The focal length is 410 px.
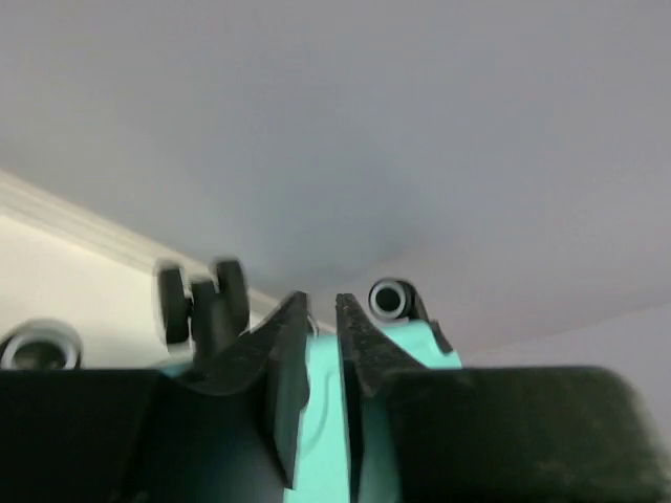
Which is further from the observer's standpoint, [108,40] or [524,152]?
[524,152]

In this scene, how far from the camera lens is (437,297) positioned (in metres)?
0.632

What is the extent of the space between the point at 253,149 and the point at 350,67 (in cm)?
10.9

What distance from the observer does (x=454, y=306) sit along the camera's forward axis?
0.666m

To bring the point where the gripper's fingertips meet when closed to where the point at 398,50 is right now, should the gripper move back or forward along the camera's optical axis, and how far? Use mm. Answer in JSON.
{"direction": "forward", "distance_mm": 133}

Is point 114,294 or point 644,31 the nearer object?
point 644,31

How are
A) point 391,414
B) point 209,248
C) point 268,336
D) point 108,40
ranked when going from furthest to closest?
point 209,248
point 108,40
point 268,336
point 391,414

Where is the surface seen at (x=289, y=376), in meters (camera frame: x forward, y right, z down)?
(0.096, -0.011, 0.028)

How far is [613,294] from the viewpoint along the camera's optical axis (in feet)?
2.161

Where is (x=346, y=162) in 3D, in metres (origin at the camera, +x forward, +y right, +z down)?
(0.368, 0.007, -0.085)

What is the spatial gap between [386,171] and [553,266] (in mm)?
328

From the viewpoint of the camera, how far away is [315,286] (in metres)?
0.578

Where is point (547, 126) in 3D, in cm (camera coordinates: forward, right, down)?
(34.5, 17.8, -11.1)

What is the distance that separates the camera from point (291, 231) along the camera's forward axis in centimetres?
45.9

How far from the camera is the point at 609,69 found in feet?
1.008

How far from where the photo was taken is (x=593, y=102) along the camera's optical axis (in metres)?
0.331

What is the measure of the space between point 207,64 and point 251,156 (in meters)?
0.088

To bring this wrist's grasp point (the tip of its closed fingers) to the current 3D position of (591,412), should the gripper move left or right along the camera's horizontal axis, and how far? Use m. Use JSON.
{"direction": "right", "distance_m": 0.025}

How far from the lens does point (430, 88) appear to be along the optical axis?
30.7 cm

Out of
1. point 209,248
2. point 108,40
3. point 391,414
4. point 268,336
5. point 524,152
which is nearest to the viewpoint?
point 391,414

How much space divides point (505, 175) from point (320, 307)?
0.346 meters

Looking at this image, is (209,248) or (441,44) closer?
(441,44)

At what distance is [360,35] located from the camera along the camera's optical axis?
27.3 cm

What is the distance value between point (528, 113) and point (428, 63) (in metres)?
0.103

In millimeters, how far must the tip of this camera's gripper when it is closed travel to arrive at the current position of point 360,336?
52

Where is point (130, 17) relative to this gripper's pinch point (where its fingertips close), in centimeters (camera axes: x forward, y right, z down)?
(10.7, -12.6, -16.8)

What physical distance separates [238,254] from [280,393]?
431mm
